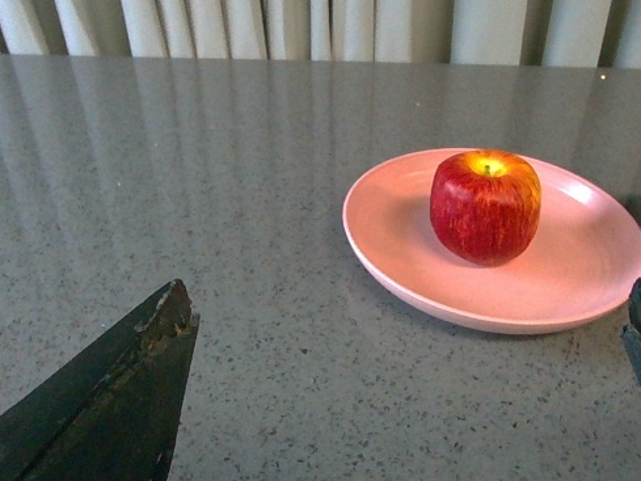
will need to grip the apple near (486, 189), how wide is it
a: 6.5 cm
b: 3.9 cm
c: 10.8 cm
d: 2.3 cm
a
